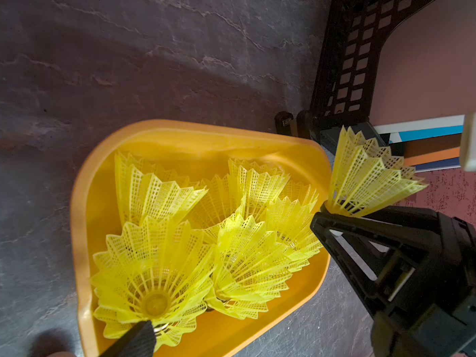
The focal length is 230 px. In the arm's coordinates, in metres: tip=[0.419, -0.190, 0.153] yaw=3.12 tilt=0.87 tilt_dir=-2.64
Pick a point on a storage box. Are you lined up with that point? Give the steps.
Storage box: at (83, 217)
Going straight down, the gripper lands at: (190, 284)
Offset right in the image ≈ -0.048 m
Offset up in the image ≈ 0.042 m
Image right, in the arm's axes = (cos(yaw), sin(yaw)) = (cos(3.12), sin(3.12)) = (-1.000, 0.022)
Image up, in the arm's axes = (-sin(yaw), cos(yaw)) = (-0.022, -1.000)
Move = offset right × image right + offset up × image up = -0.048 × (-1.000, 0.022) + 0.042 × (-0.022, -1.000) = (0.047, -0.043) m
Goal = tip + move = (0.419, -0.190) + (0.047, -0.043) = (0.466, -0.233) m
Distance to move = √(0.047² + (-0.043)²) = 0.064 m
Lined up (within 0.02 m)? 0.064 ≥ 0.02, so no
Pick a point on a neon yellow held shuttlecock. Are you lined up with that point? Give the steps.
Neon yellow held shuttlecock: at (367, 175)
Going straight down, the gripper lands at: (190, 284)
Offset right in the image ≈ 0.092 m
Offset up in the image ≈ 0.062 m
Image right, in the arm's axes = (cos(yaw), sin(yaw)) = (cos(3.12), sin(3.12)) = (-1.000, 0.022)
Image up, in the arm's axes = (-sin(yaw), cos(yaw)) = (-0.022, -1.000)
Move = offset right × image right + offset up × image up = 0.092 × (-1.000, 0.022) + 0.062 × (-0.022, -1.000) = (-0.093, -0.060) m
Goal = tip + move = (0.419, -0.190) + (-0.093, -0.060) = (0.326, -0.250) m
Distance to move = √((-0.093)² + (-0.060)²) = 0.111 m
Lined up (within 0.02 m)? 0.111 ≥ 0.02, so no
